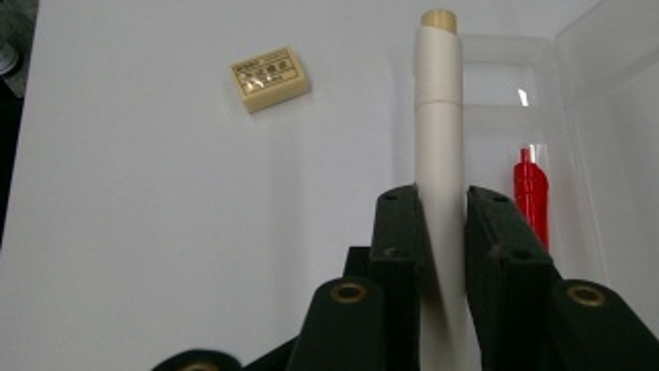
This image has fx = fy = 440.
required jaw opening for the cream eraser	1.2 in
